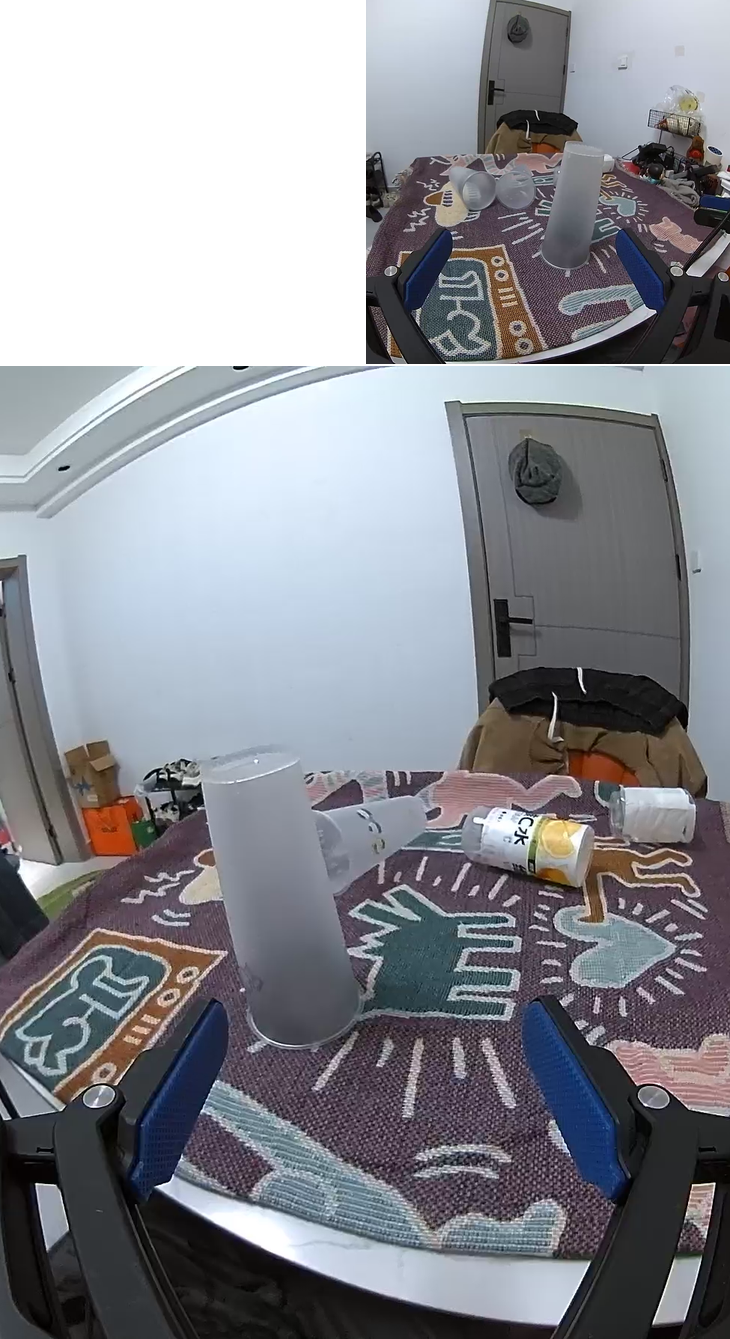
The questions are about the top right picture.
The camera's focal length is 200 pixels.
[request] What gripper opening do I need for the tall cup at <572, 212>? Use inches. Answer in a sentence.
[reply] Measured across, the tall cup at <572, 212> comes to 2.5 in.
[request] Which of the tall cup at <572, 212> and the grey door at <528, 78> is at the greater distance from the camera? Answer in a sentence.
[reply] Of the tall cup at <572, 212> and the grey door at <528, 78>, the one sitting further away is the grey door.
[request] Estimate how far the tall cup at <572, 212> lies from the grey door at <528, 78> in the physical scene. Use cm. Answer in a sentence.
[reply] A string stretched from the grey door at <528, 78> to the tall cup at <572, 212> would measure 182.1 cm.
